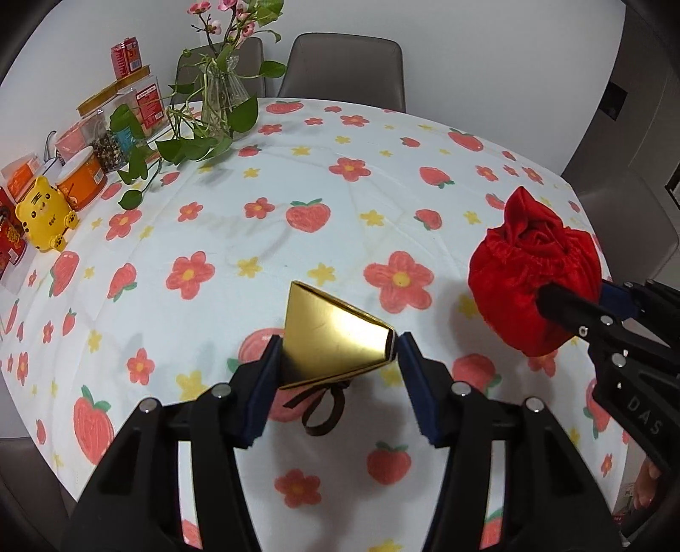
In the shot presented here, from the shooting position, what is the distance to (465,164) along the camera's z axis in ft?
1.233

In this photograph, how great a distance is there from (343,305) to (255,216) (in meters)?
0.214

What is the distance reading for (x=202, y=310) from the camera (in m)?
0.215

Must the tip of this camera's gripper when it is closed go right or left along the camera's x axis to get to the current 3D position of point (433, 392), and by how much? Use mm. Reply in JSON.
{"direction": "right", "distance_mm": 30}

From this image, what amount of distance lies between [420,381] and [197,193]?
1.125 feet

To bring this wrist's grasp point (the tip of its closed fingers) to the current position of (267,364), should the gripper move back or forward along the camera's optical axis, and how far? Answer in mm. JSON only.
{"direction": "back", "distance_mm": 37}

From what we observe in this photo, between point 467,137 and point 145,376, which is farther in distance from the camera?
point 467,137

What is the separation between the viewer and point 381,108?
47.0cm

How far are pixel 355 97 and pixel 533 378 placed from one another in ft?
3.071

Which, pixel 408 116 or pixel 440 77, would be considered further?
pixel 440 77

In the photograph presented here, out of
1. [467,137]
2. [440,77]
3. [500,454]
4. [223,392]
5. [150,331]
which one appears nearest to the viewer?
[223,392]

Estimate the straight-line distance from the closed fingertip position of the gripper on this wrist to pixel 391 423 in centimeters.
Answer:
10.0

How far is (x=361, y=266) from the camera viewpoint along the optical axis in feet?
0.825

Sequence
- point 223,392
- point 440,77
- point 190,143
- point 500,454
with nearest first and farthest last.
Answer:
point 223,392
point 500,454
point 190,143
point 440,77

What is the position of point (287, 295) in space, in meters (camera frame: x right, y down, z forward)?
(-0.049, 0.018, 0.231)

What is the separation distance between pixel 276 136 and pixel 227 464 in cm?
44.4

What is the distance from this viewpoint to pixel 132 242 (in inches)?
9.92

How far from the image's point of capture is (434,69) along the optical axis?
2.276 ft

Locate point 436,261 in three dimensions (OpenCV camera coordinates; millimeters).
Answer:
(99, -15, 262)

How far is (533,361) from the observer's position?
8.05 inches

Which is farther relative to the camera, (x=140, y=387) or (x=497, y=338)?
(x=497, y=338)

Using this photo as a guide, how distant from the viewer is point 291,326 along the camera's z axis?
0.110 meters

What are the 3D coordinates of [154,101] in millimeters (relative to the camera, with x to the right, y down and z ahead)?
(-405, -378, 358)

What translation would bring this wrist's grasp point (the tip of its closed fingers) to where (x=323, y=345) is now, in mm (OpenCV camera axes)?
(-7, -6, -26)

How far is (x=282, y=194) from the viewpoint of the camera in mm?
302

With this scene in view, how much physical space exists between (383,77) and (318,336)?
958 millimetres

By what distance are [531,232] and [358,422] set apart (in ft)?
0.571
